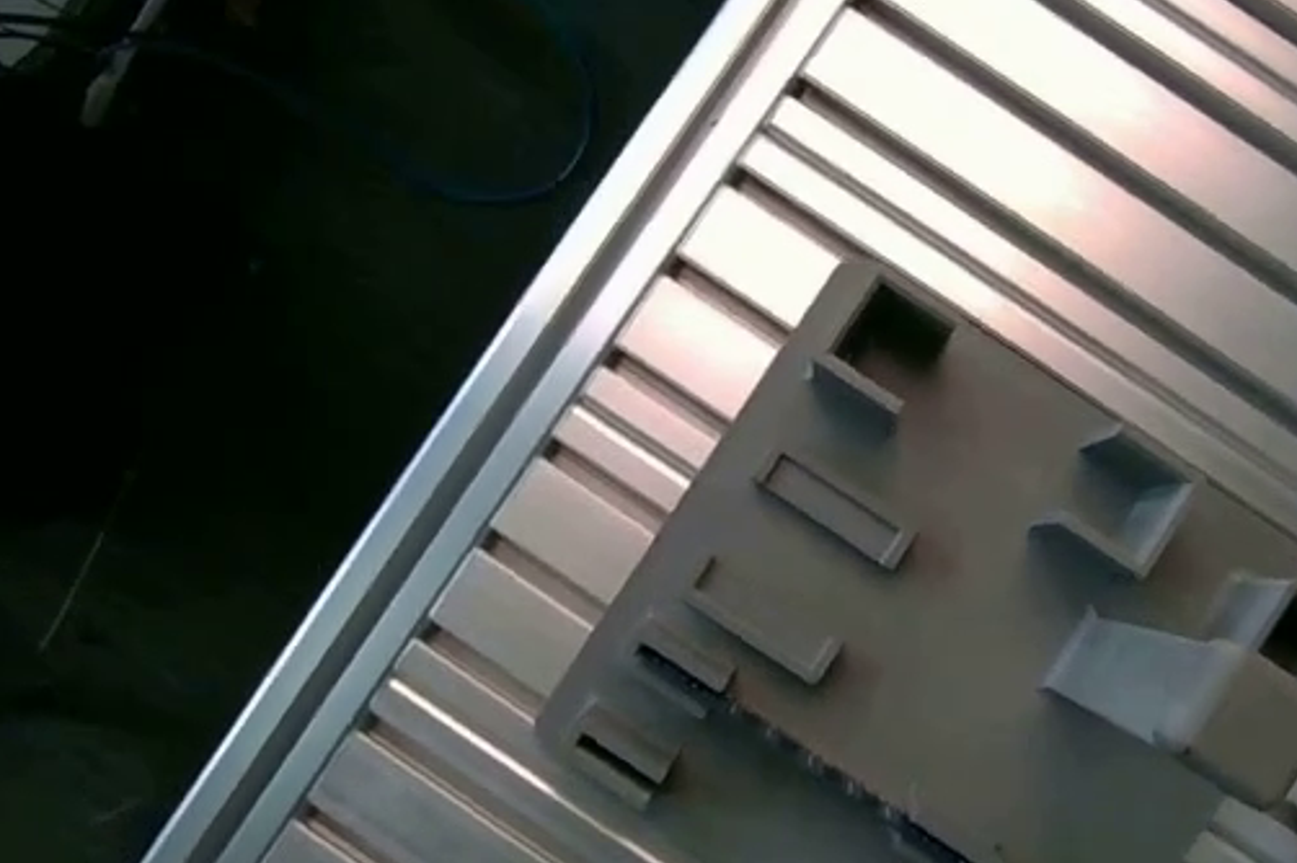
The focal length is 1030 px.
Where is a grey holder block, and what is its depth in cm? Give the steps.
Pixel: (1207, 704)
Opposite edges: (1162, 746), (1220, 643)
Apparent size = sqrt((1220 - 1162)^2 + (746 - 643)^2) = 118 px
Physical size ≈ 2.7 cm
Distance = focal length * physical size / apparent size = 1030 * 2.7 / 118 = 23.6 cm
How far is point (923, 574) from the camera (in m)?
0.36
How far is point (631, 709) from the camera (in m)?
0.36
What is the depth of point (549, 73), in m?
1.19
